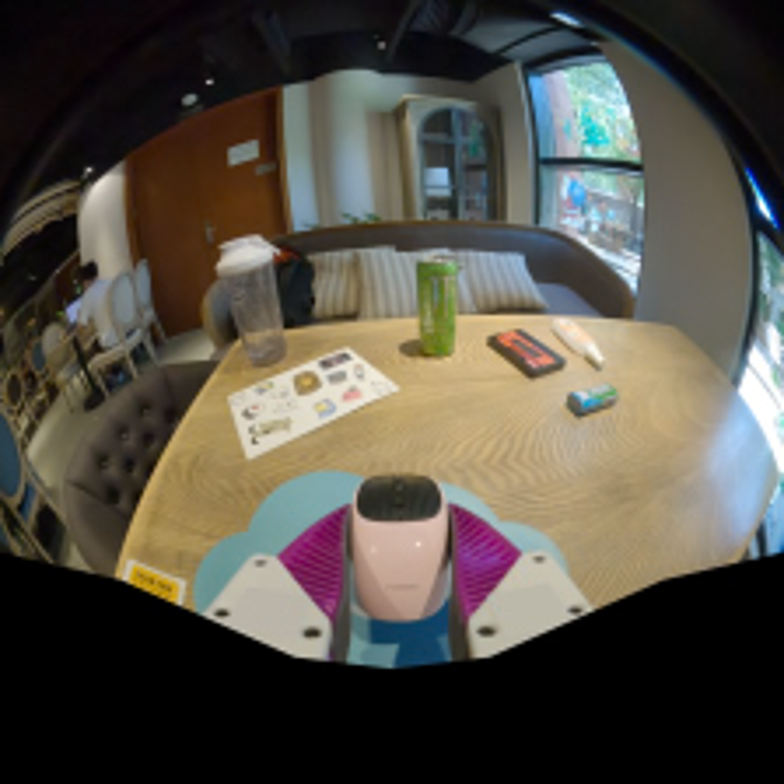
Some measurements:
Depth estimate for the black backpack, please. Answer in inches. 49.2
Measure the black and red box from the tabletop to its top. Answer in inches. 0.7
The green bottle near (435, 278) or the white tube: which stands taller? green bottle
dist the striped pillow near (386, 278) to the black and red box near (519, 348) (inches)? 33.4
